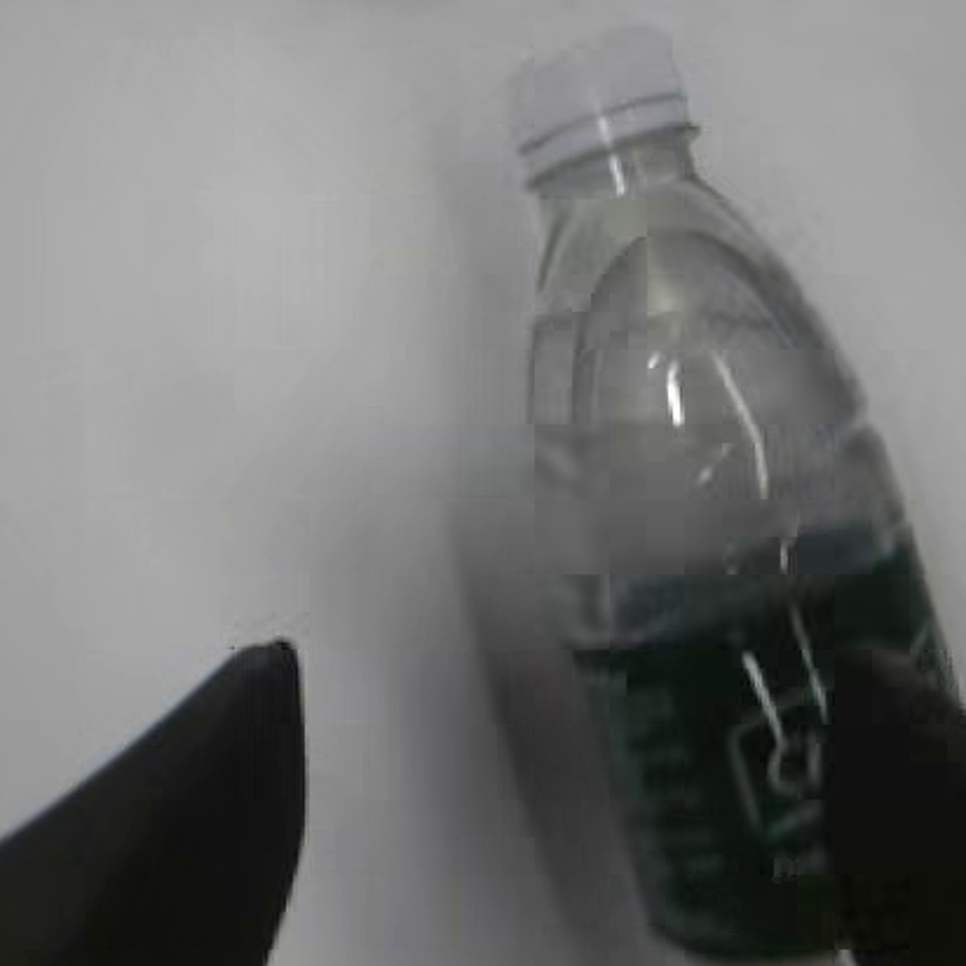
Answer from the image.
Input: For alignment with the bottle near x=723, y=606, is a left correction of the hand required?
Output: no
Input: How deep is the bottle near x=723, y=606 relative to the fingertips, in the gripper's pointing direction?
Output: Roughly 6 cm ahead of the tips.
